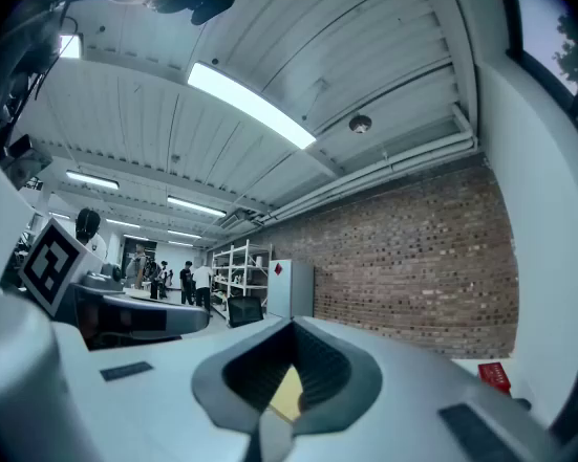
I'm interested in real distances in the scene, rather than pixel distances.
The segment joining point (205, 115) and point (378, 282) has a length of 2674 millimetres.
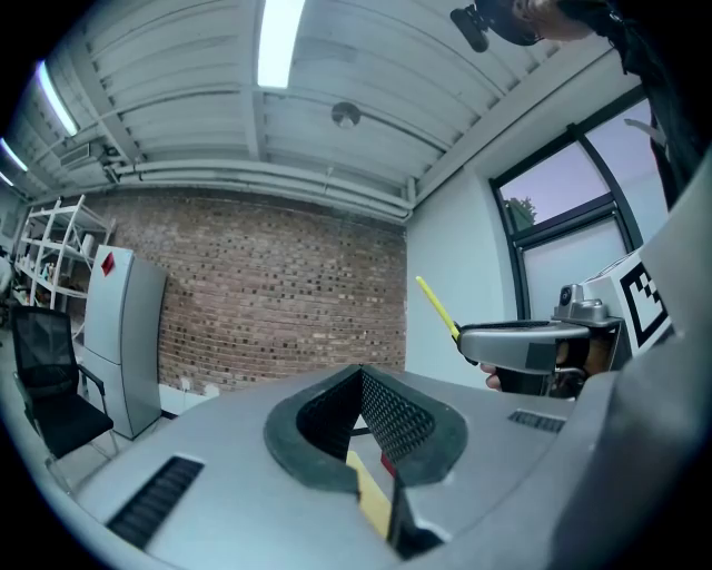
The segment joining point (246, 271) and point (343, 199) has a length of 1178 millimetres.
